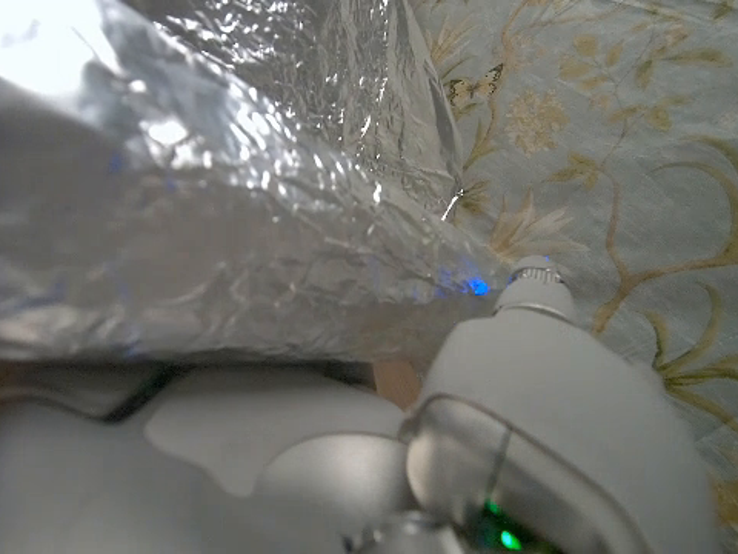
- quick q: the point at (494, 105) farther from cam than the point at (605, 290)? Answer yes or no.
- yes
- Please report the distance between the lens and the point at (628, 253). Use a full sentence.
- Seen from the camera, the point at (628, 253) lies at a depth of 41.1 cm.
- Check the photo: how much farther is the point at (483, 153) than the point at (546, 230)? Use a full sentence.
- Along the optical axis, the point at (483, 153) is offset behind the point at (546, 230) by 7.3 cm.
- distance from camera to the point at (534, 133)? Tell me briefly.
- The scene depth at the point at (534, 133) is 49.7 cm.
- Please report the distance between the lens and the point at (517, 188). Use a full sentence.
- The point at (517, 188) appears at a camera distance of 49.4 cm.
